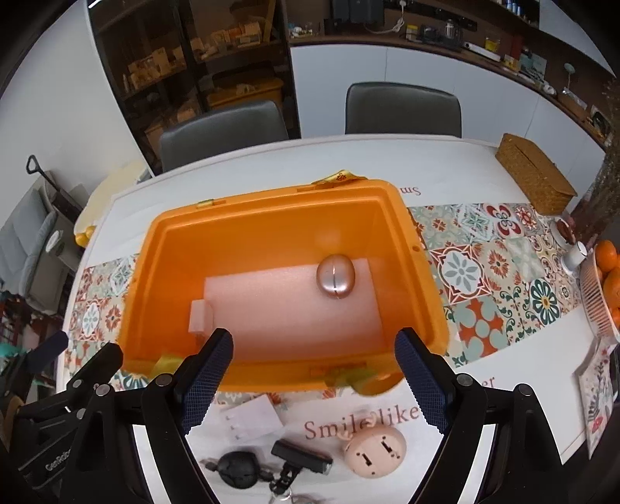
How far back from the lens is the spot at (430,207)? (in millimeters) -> about 419 mm
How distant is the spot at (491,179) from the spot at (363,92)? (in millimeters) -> about 415 mm
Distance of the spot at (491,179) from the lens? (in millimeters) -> about 467 mm
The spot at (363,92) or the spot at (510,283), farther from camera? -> the spot at (363,92)
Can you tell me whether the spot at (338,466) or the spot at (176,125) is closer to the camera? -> the spot at (338,466)
